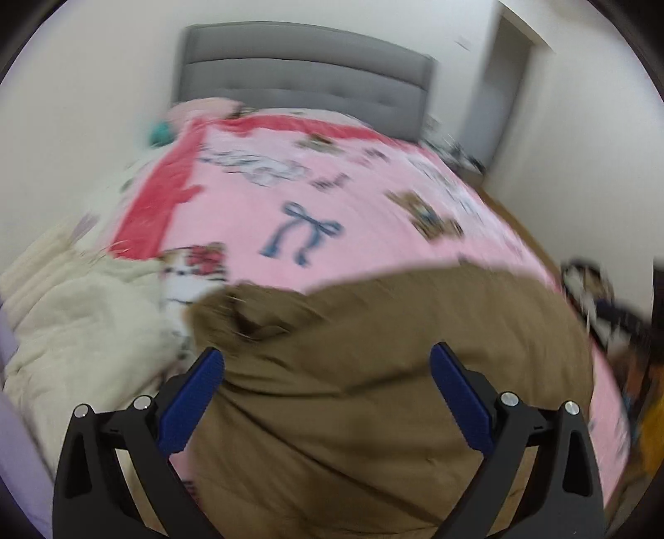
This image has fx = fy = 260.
**How far is pixel [425, 157] from me, looking through this camera?**
110.7 centimetres

**How far into the scene is pixel [201, 121], counting from the camera?**
82.7 centimetres

**Depth check: is pixel [433, 70] in front of pixel [483, 386] from the camera's point of view? (yes/no)**
no

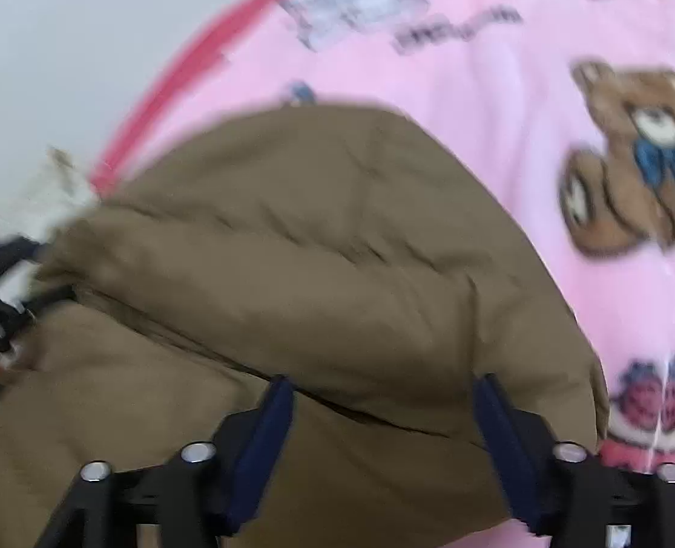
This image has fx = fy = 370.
**How far is pixel [418, 141] from me, looking through this camera?**
20.2 centimetres

**How far into the scene is pixel [307, 8], counting from the camera?**
51.2 centimetres

**Depth check: is pixel [253, 493] in front of pixel [381, 208] from the camera's point of view? (yes/no)**
yes

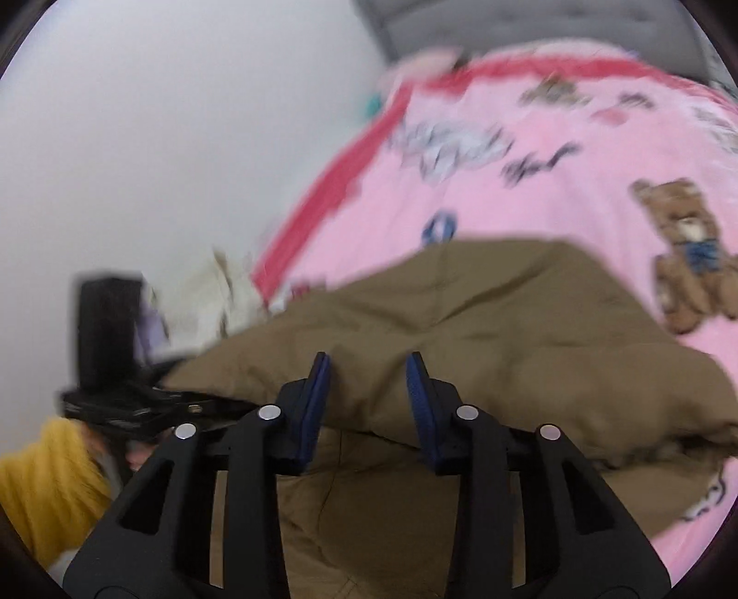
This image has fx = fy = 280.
**How far is pixel [289, 405] from me, looking through this camera?**
8.3 centimetres

**How far into the scene is pixel [163, 192], counting from the camera?**
58.1 centimetres

**Depth check: is pixel [454, 67] in front of pixel [412, 192] from the camera's point of view? (yes/no)**
no

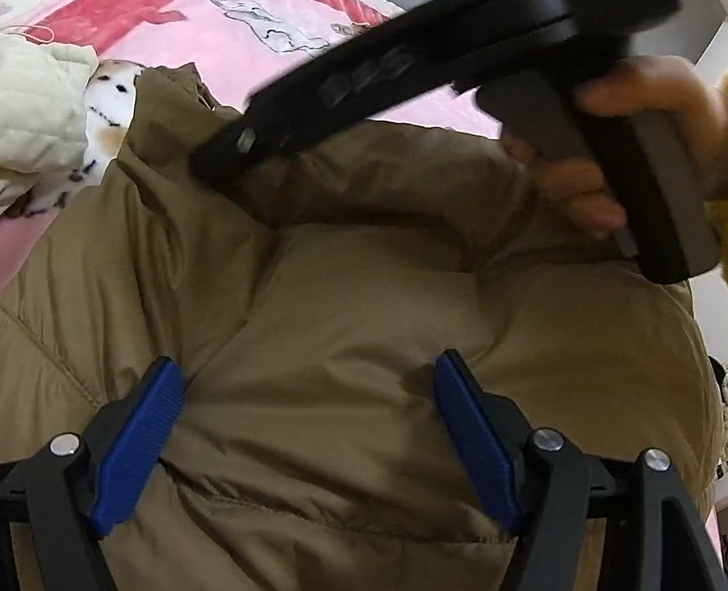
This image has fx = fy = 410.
**How far is pixel [176, 231] from me, looking through this camera?**
14.2 centimetres

**How far into the scene is pixel [56, 383], counting from the camera?**
10.2 centimetres

**Depth check: is pixel [492, 496] in front of pixel [243, 497] from the camera's point of view? (yes/no)**
yes

